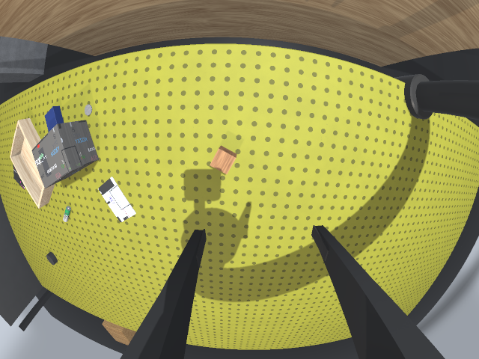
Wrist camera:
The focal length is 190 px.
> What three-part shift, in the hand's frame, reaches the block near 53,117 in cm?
Left: 39.3 centimeters, then up: 9.7 centimeters, then forward: 19.4 centimeters.
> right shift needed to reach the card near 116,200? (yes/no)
No.
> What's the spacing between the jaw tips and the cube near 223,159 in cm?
18.1 centimeters.
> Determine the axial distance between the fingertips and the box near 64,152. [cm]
13.5 centimeters.
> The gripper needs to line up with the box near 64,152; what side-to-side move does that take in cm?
Left: 29.1 centimeters.
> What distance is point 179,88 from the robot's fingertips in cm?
25.6 centimeters.
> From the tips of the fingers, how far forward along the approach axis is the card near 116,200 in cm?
20.9 centimeters.
